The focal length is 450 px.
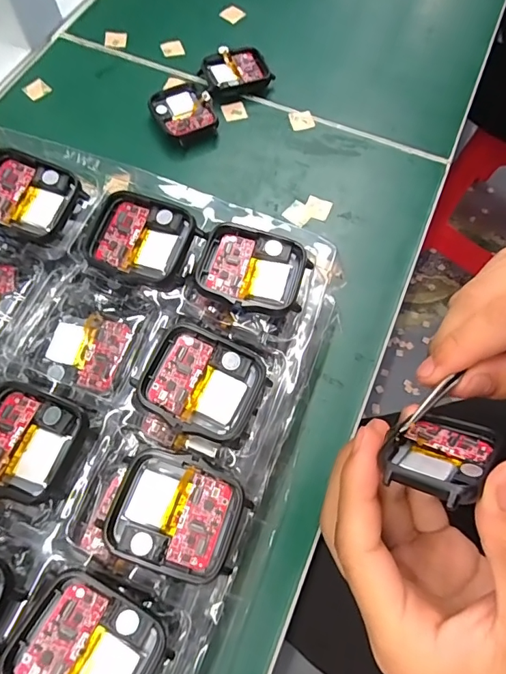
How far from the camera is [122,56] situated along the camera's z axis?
0.335 meters

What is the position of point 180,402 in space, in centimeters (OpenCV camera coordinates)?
(-2.8, 2.5, 17.3)

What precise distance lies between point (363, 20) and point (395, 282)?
0.817 ft

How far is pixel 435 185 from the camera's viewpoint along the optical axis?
0.960ft

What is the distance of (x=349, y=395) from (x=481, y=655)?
119 mm

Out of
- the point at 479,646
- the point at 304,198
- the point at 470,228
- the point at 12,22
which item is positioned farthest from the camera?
the point at 470,228

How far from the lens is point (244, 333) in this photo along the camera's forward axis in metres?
0.197

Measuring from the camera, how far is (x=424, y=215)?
0.283m

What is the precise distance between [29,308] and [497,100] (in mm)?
726

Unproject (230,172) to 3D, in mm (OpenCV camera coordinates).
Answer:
(-14, -103, 288)

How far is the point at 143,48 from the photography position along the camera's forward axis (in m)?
0.338

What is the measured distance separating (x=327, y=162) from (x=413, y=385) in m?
0.768

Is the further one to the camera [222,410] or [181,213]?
[181,213]

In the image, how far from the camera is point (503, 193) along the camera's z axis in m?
1.218

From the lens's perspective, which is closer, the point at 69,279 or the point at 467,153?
the point at 69,279

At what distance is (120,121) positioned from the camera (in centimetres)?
30.6

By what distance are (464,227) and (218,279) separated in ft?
3.895

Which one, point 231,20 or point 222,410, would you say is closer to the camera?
point 222,410

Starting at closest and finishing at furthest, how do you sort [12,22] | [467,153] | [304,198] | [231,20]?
[304,198], [12,22], [231,20], [467,153]

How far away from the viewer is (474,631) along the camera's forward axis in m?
0.155

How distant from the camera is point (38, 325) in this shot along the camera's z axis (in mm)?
195

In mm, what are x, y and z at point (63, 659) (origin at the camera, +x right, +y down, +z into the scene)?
(-59, 101, 140)

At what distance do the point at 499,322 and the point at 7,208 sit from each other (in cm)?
21.5
